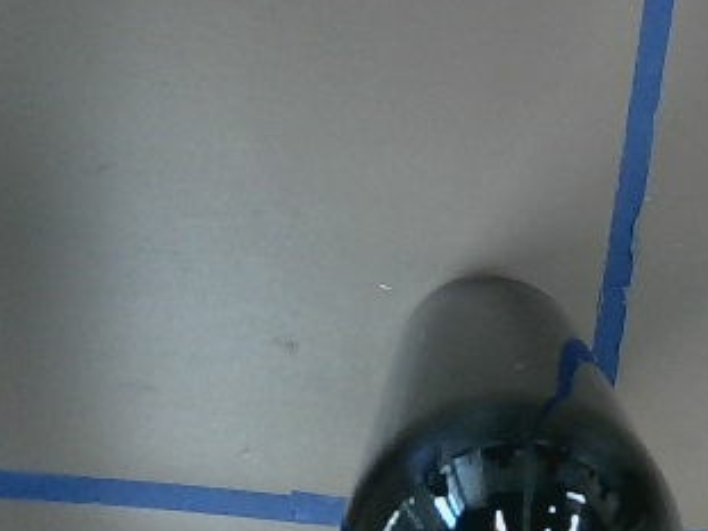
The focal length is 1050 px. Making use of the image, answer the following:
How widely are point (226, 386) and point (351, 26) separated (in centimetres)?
12.9

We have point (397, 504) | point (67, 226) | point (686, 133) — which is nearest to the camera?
point (397, 504)

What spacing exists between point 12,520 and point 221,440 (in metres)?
0.079

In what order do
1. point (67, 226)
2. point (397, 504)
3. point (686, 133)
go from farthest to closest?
point (67, 226), point (686, 133), point (397, 504)

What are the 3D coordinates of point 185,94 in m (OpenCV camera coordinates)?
(-0.054, -0.055, 0.354)

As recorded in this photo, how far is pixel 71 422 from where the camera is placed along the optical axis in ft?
1.241

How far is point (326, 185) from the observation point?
355 mm

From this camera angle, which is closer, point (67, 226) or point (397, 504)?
point (397, 504)

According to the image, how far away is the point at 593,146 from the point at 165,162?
0.463ft

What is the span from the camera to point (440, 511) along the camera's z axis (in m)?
0.198

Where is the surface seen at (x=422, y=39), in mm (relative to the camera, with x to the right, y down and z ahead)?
(22, -73, 343)

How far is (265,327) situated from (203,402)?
0.112 feet

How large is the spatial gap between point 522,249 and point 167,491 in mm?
149

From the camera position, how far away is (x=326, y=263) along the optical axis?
360 millimetres

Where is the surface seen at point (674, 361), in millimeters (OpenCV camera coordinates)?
(111, 33, 354)

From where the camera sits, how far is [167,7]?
1.147 feet

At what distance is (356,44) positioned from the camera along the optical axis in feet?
1.134

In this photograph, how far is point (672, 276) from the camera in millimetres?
349

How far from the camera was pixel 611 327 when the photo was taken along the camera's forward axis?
0.354 meters

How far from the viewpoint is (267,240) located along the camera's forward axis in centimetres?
36.0

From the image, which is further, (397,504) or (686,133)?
(686,133)

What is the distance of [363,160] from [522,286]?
0.221 feet

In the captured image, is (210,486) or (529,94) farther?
(210,486)
